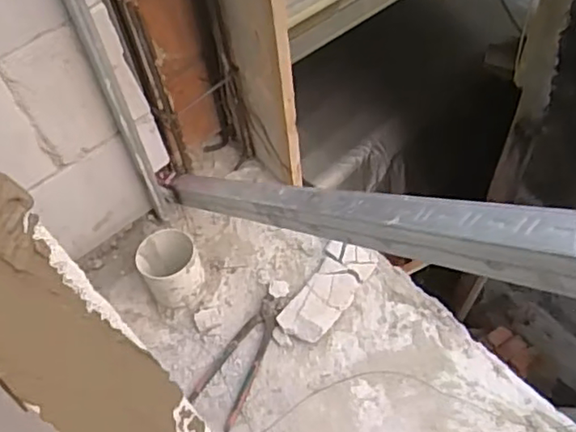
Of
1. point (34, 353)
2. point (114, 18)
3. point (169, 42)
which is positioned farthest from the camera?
point (169, 42)

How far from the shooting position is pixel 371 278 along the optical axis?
1002 mm

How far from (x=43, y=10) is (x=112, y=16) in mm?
91

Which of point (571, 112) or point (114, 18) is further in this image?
point (571, 112)

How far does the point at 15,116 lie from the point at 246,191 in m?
0.309

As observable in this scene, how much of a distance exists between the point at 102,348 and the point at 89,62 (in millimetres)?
517

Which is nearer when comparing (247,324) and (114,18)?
(114,18)

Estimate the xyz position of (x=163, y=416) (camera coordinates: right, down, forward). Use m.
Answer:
(-0.084, 0.135, 0.415)

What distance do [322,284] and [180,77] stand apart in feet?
1.343

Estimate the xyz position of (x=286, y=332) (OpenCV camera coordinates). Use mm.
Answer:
(-2, 181, 953)

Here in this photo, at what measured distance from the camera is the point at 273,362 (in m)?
0.946

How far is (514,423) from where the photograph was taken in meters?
0.875

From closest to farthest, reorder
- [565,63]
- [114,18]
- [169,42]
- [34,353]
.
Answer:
[34,353]
[114,18]
[169,42]
[565,63]

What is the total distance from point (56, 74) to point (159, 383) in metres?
0.501

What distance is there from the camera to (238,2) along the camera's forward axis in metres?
0.826

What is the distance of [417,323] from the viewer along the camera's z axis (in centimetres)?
96.1

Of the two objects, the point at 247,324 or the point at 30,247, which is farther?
the point at 247,324

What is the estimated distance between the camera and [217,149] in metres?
1.182

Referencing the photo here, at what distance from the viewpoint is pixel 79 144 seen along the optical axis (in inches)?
33.98

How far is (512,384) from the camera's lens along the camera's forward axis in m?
0.904

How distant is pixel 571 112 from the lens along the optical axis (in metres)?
2.373

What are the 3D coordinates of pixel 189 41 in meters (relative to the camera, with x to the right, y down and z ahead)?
(-0.149, -0.265, 0.934)

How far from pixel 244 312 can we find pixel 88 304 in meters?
0.638
